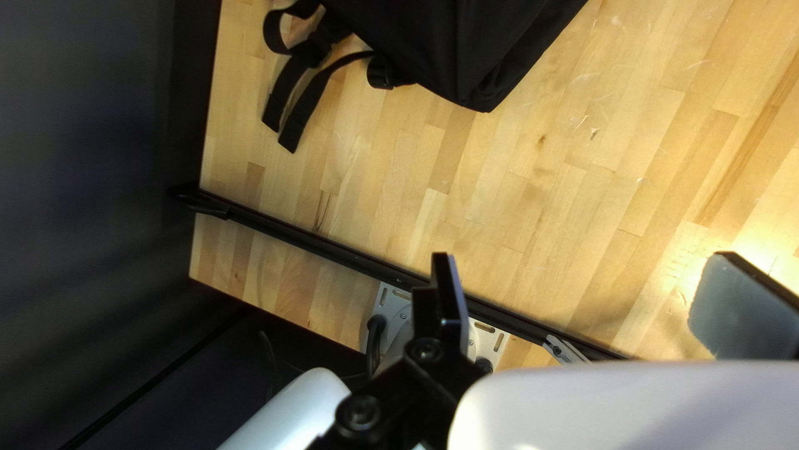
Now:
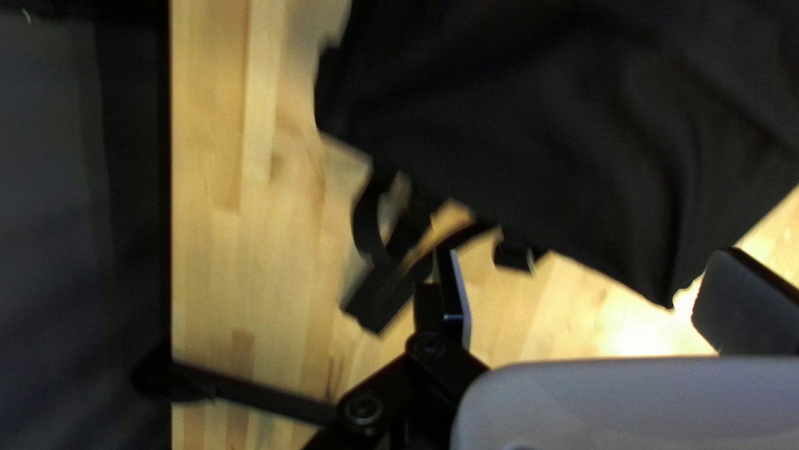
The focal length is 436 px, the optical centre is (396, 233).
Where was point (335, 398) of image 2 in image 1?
[320, 229]
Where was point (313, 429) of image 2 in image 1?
[302, 260]
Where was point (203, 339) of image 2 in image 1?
[225, 170]
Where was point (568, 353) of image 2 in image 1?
[512, 195]
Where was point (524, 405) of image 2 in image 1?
on the gripper
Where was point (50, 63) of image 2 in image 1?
out of view
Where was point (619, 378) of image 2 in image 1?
on the gripper
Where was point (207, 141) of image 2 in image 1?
out of view
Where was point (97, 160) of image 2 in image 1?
[166, 28]
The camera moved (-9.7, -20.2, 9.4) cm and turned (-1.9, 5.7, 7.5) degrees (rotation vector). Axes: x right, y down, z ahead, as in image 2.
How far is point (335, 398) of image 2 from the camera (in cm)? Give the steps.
Match in image 1: (320, 229)
Lens distortion: small
With the camera's turn undone = (320, 229) rotated by (1.9, -5.7, -7.5) degrees = (274, 227)
Shift in y = 227 - 398 = -171 px
Pixels from centre = 227 - 233 = -6 px
Depth = (focal length · move down - pixels from centre · move ahead) / shift = (436 · (-20.2) - (-6) · 9.4) / (-171) = (-8807.2 - (-56.4)) / (-171) = -8750.8 / (-171) = 51.2 cm
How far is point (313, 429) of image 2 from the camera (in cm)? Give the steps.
Match in image 1: (302, 260)
Lens distortion: small
With the camera's turn undone = (302, 260) rotated by (1.9, -5.7, -7.5) degrees = (259, 261)
Shift in y = 261 - 429 = -168 px
Pixels from centre = 261 - 233 = 28 px
Depth = (focal length · move down - pixels from centre · move ahead) / shift = (436 · (-20.2) - 28 · 9.4) / (-168) = (-8807.2 - 263.2) / (-168) = -9070.4 / (-168) = 54.0 cm
